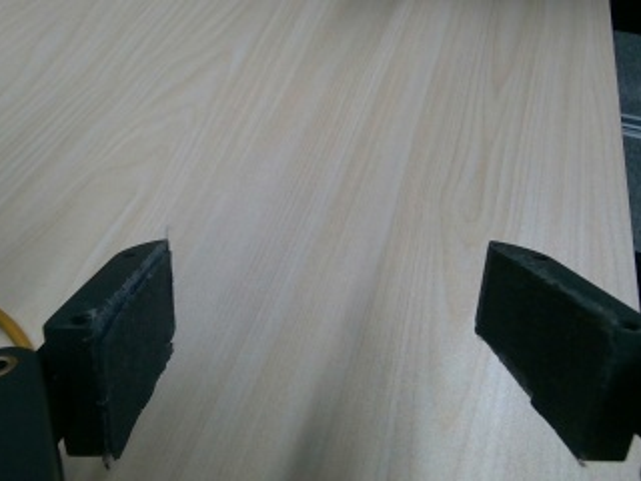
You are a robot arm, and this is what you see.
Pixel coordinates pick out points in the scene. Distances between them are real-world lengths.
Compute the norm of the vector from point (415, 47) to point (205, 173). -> 0.167 m
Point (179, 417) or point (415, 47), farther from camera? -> point (415, 47)
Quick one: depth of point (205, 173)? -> 0.221 m
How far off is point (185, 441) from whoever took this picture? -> 0.148 m
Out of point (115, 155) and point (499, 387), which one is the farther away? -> point (115, 155)
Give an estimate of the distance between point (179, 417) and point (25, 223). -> 0.125 m
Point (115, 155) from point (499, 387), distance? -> 0.212 m
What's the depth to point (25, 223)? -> 0.199 m
